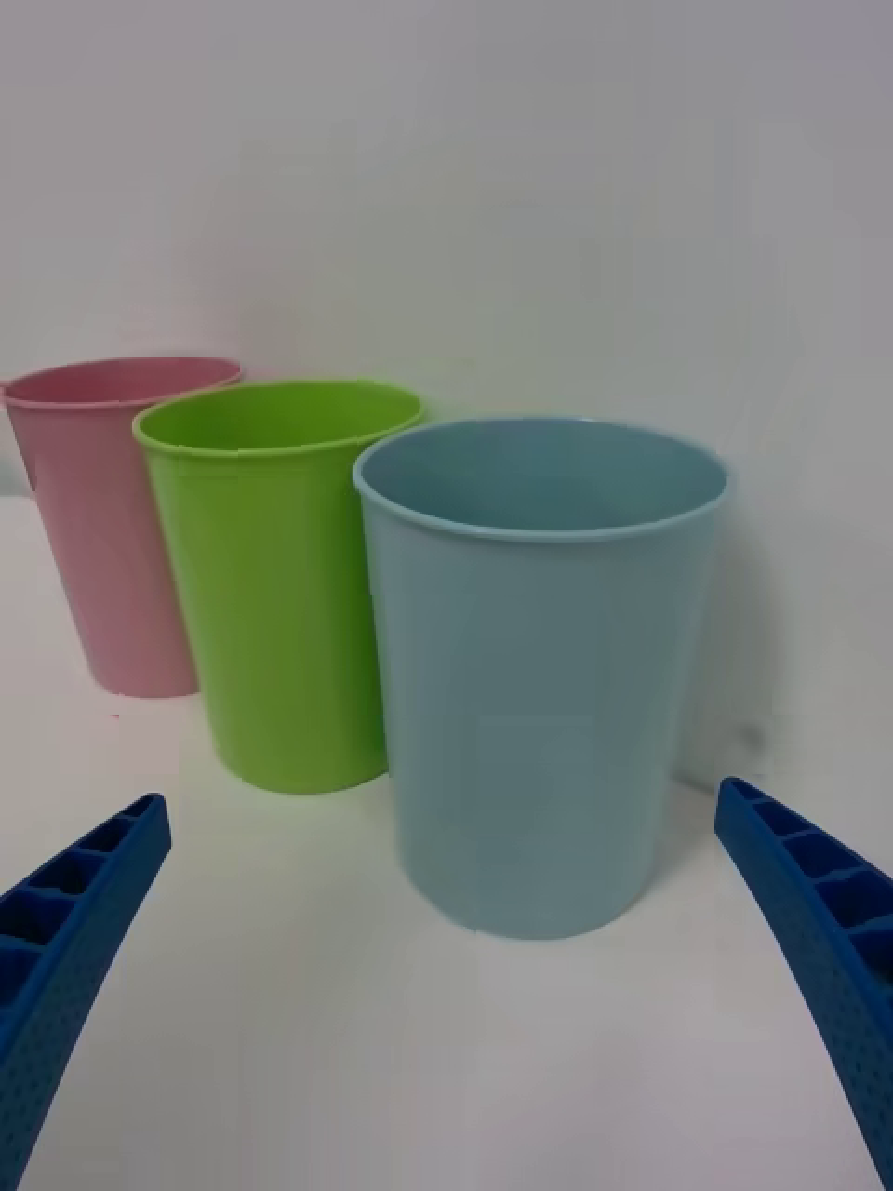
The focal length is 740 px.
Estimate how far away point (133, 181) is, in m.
0.569
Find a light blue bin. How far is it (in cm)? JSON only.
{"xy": [534, 670], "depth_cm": 28.8}
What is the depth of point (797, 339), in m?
0.331
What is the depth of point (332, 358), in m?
0.513
